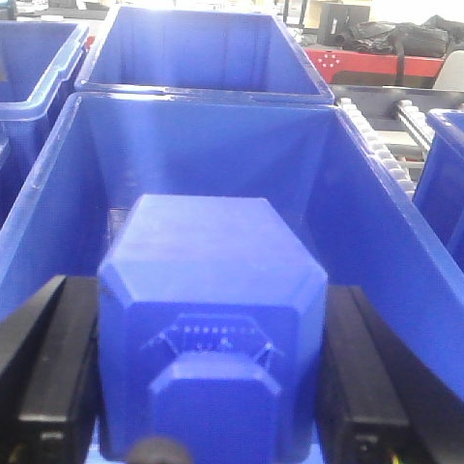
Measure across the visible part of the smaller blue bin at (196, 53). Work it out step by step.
Actual span: about 32.9 cm
Edge pixels: (93, 47), (308, 60)
Apparent span = sqrt((308 - 93)^2 + (60 - 47)^2) = 215 px
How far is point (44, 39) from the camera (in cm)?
75.7
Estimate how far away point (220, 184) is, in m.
0.66
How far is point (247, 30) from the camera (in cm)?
96.4
